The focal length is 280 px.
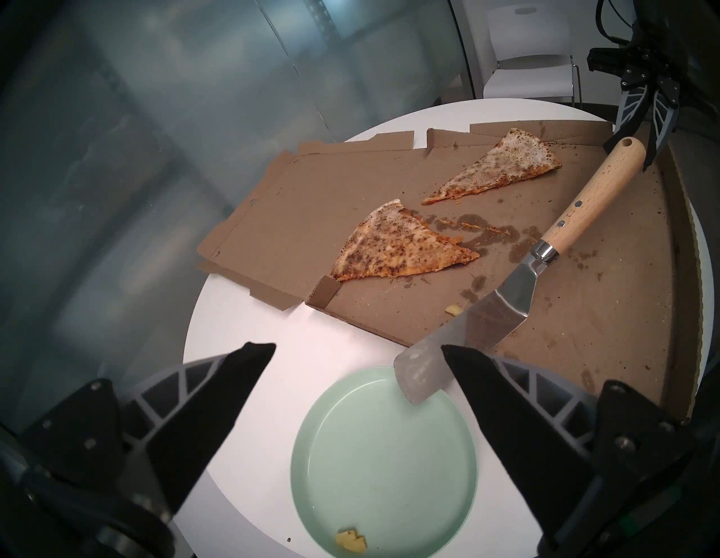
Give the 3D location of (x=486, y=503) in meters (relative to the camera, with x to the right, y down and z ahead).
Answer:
(0.106, 0.188, 0.194)

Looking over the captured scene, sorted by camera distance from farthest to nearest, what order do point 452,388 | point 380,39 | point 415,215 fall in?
point 380,39 → point 415,215 → point 452,388

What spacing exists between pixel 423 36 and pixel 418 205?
4.517 ft

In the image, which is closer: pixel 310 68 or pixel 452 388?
pixel 452 388

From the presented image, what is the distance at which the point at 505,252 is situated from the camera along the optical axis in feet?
1.09

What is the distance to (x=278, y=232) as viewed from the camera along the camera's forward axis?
606 millimetres

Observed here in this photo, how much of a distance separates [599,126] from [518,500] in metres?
0.52

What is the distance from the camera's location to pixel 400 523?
20.8cm

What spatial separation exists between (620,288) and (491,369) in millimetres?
283

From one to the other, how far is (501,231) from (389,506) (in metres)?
0.34

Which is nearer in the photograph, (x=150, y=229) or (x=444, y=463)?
(x=444, y=463)

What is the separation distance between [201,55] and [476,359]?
92.1 centimetres

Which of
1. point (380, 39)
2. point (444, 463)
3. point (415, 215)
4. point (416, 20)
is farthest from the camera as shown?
point (416, 20)

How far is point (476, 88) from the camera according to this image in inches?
67.80

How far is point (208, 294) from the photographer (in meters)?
0.58

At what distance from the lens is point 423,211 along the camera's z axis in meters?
0.44

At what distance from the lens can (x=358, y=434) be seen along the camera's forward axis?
0.894 ft

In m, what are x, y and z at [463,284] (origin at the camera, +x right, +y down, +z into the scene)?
(0.130, 0.008, 0.331)

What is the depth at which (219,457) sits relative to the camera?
12.75 inches

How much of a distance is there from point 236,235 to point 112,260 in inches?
12.66

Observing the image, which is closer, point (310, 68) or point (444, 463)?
point (444, 463)

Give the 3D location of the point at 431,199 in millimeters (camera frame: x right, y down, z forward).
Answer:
(121, -129, 444)

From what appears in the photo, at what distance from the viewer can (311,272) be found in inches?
18.57
